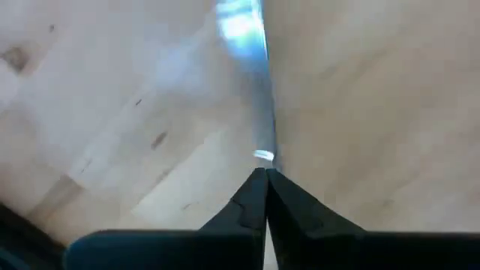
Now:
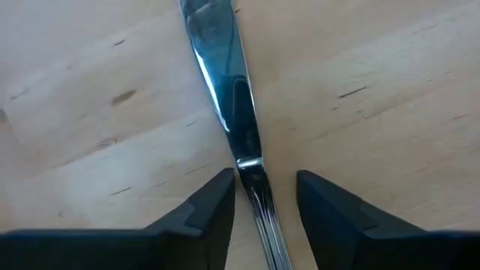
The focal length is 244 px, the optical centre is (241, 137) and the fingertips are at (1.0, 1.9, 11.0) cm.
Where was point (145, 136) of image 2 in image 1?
[185, 163]
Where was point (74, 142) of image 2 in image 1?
[139, 185]
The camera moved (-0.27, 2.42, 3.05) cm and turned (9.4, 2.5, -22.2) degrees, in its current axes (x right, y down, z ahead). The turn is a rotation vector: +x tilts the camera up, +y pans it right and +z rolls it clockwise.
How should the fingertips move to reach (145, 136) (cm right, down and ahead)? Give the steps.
Match in image 1: (185, 163)
Lens distortion: small
Without the rotation = (185, 163) rotated by (-9.4, -2.5, 22.2) degrees = (159, 178)
Parallax in y = 178 - 136 = 42 px
Pixels from centre = 178 - 137 = 41 px
Depth = (focal length · move down - pixels from centre · move ahead) / parallax = (244 · 2.42 - 41 · 3.05) / 42 = (590.48 - 125.05) / 42 = 465.43 / 42 = 11.1 cm
Right of the camera = (x - centre x) · depth / focal length = (145 - 241) · 11.1 / 244 = -4.4 cm
Down from the camera = (y - centre y) · depth / focal length = (136 - 137) · 11.1 / 244 = 0.0 cm
From the fingertips = (right, down, depth) - fingertips = (-4.4, 0.0, 11.1) - (1.0, 1.9, 11.0) = (-5.4, -1.9, 0.1) cm
Between the fingers? no
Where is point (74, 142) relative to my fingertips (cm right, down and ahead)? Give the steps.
Match in image 1: (139, 185)
Lens distortion: small
Without the rotation = (139, 185) rotated by (-9.4, -2.5, 22.2) degrees = (104, 181)
Parallax in y = 181 - 142 = 39 px
Pixels from centre = 181 - 137 = 44 px
Depth = (focal length · move down - pixels from centre · move ahead) / parallax = (244 · 2.42 - 44 · 3.05) / 39 = (590.48 - 134.2) / 39 = 456.28 / 39 = 11.7 cm
Right of the camera = (x - centre x) · depth / focal length = (74 - 241) · 11.7 / 244 = -8.0 cm
Down from the camera = (y - centre y) · depth / focal length = (142 - 137) · 11.7 / 244 = 0.2 cm
From the fingertips = (right, down, depth) - fingertips = (-8.0, 0.2, 11.7) - (1.0, 1.9, 11.0) = (-9.0, -1.7, 0.7) cm
Between the fingers? no
